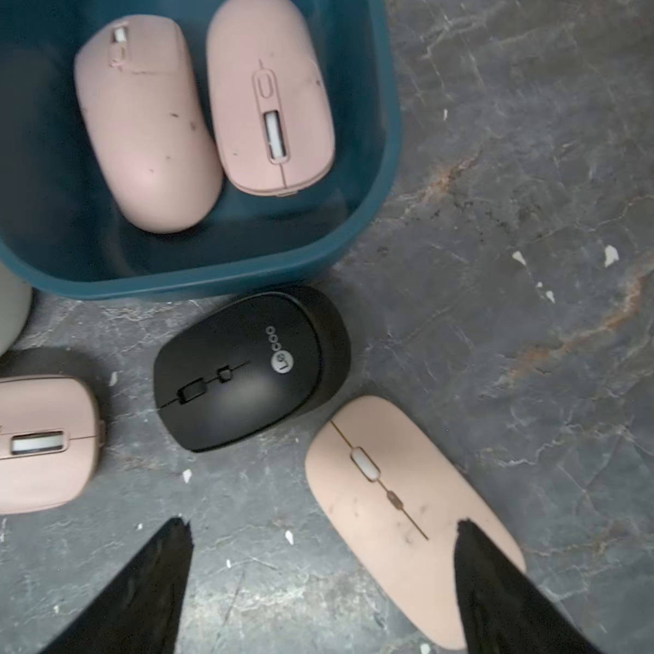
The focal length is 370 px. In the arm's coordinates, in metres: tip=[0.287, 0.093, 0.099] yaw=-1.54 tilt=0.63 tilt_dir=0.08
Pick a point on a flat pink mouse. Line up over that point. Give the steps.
Flat pink mouse: pixel (387, 498)
Going straight down, the gripper lands at: (333, 476)
Gap right in the image ≈ 0.023 m
Gap up in the image ≈ -0.008 m
Image right, in the arm's axes = (cos(yaw), sin(yaw)) = (cos(-1.54), sin(-1.54)) = (0.031, -1.000)
Image up, in the arm's axes = (-sin(yaw), cos(yaw)) = (1.000, 0.031)
Move = gap right × image right + gap up × image up = 0.023 × (0.031, -1.000) + (-0.008) × (1.000, 0.031) = (-0.007, -0.023) m
Goal = tip + move = (0.287, 0.093) + (-0.007, -0.023) = (0.280, 0.070) m
Length of the move = √((-0.007)² + (-0.023)²) = 0.024 m
Already lined up (within 0.02 m)? 0.024 ≥ 0.02, so no
